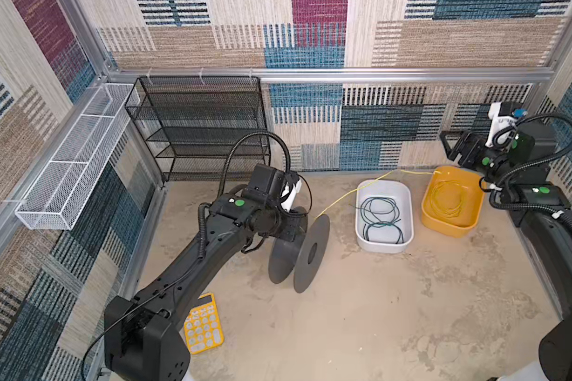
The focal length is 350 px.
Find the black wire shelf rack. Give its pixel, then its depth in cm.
(195, 129), 112.3 cm
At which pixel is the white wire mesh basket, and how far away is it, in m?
(60, 196), 0.718 m
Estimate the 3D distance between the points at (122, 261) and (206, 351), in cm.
39.9
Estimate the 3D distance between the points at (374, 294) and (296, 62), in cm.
66.8
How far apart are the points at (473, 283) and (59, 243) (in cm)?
102.7
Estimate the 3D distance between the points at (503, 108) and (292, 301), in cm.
66.5
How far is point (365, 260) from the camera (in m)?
1.011
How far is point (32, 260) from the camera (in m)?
0.705
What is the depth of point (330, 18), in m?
0.878
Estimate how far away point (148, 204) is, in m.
1.204
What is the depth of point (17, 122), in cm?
68.1
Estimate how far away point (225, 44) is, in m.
0.919
